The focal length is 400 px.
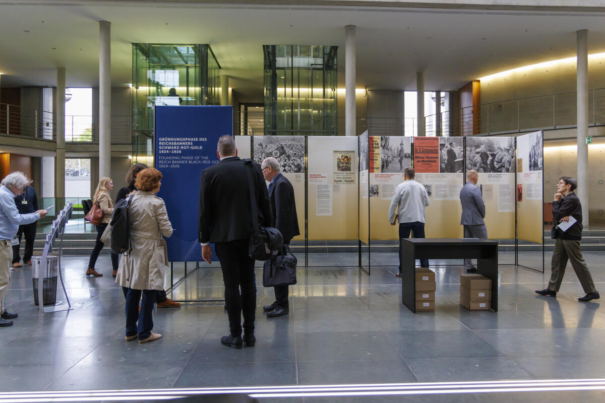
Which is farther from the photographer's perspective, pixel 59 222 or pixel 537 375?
pixel 59 222

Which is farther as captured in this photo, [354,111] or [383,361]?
[354,111]

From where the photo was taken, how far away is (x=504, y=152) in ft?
25.4

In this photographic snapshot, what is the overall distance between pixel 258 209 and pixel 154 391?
161 centimetres

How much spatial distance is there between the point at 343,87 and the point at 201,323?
17257mm

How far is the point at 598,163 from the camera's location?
15.7 m

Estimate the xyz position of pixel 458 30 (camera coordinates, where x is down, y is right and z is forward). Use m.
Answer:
(-5.37, 4.91, 12.51)

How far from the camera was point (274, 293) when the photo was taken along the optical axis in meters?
5.46

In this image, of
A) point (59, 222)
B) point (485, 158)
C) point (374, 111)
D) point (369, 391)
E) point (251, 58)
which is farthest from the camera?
point (374, 111)

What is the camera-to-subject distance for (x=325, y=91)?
13258mm

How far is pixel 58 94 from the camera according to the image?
54.3 ft

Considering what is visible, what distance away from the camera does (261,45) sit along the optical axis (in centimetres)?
1403

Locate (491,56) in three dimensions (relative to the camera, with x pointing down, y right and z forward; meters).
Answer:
(-5.61, 7.33, 15.39)

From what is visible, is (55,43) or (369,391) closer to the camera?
(369,391)

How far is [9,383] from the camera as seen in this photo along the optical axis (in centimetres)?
283

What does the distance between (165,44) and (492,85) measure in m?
14.6

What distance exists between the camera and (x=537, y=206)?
696 cm

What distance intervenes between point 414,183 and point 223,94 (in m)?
13.6

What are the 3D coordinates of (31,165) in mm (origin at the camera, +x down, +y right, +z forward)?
(-1854, -14158, 20734)

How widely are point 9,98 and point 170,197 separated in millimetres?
20893

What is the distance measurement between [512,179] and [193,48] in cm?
1128

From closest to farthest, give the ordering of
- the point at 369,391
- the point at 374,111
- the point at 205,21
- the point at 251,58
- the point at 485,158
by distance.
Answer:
the point at 369,391 < the point at 485,158 < the point at 205,21 < the point at 251,58 < the point at 374,111

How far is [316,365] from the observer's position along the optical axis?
3121mm
